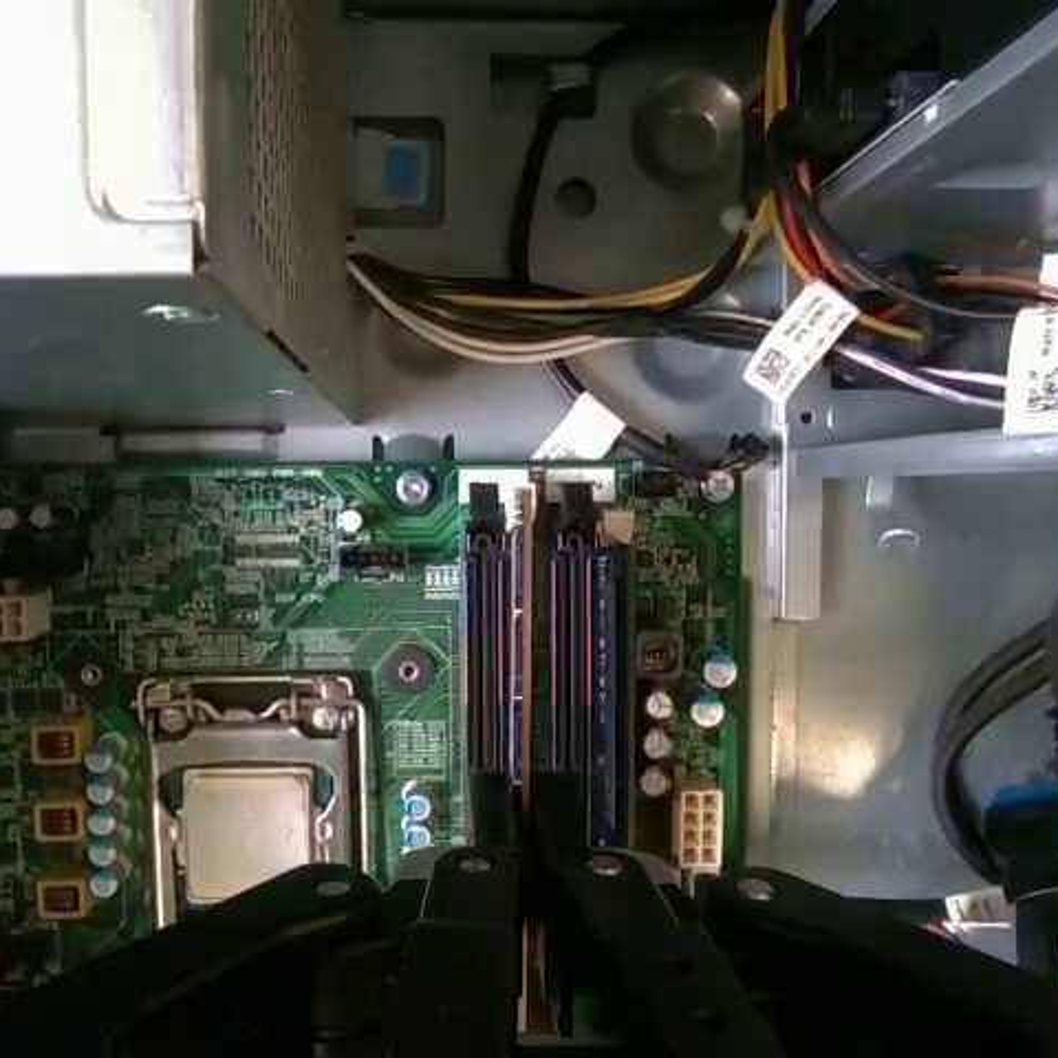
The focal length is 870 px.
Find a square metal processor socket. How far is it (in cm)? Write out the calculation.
Position in the image: (247, 816)
Endpoints: (184, 835), (314, 835)
Size in pixels = 314 - 184 = 130 px
True size: about 3.1 cm
Distance = focal length * true size / size in pixels = 870 * 3.1 / 130 = 20.7 cm
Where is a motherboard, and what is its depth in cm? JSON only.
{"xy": [62, 706], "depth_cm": 20.4}
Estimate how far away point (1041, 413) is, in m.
0.11
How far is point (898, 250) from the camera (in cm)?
19.2
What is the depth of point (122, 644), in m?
0.20
